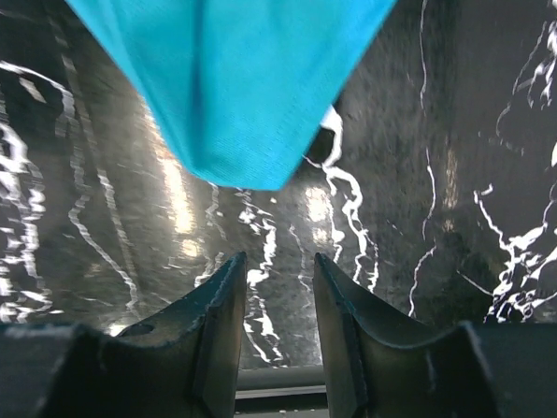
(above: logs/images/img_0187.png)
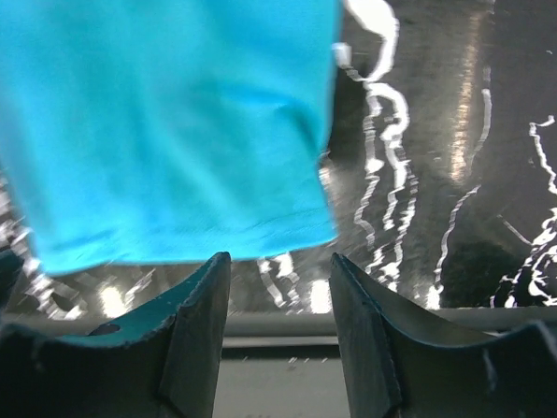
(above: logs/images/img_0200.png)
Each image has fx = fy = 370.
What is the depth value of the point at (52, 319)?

~253 millimeters

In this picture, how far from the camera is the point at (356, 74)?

~173 millimeters

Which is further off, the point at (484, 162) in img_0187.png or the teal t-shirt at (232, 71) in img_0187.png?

the point at (484, 162) in img_0187.png

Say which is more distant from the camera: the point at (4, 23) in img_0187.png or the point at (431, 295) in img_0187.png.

the point at (431, 295) in img_0187.png

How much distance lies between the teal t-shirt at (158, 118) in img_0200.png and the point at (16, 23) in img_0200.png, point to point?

~70 millimeters

